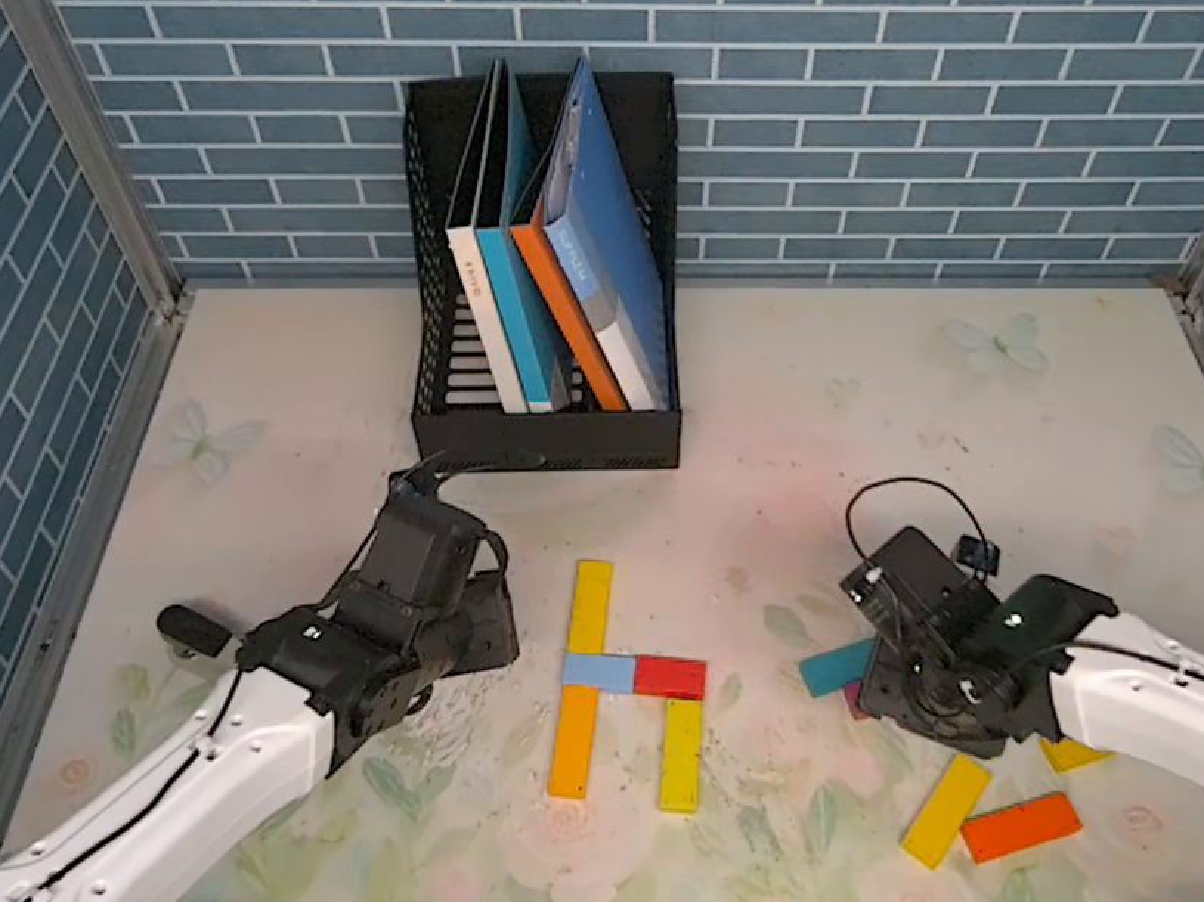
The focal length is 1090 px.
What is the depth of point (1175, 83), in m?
1.075
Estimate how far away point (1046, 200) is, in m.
1.184
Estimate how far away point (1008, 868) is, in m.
0.840
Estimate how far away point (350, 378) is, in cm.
116.6
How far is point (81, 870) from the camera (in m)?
0.456
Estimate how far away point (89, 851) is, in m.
0.463
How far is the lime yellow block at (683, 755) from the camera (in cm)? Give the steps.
Endpoints: (679, 812), (687, 698)
True span ≈ 9.0 cm
Span in the image = √((687 - 679)² + (812 - 698)²) = 114 px
Distance from the camera = focal length · true span / span in the image = 1090 · 9.0 / 114 = 86.1 cm
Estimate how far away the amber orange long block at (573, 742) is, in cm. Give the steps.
Endpoints: (573, 688), (573, 797)
True span ≈ 8.6 cm
Span in the image = 797 - 688 = 109 px
Distance from the camera = focal length · true span / span in the image = 1090 · 8.6 / 109 = 86.0 cm
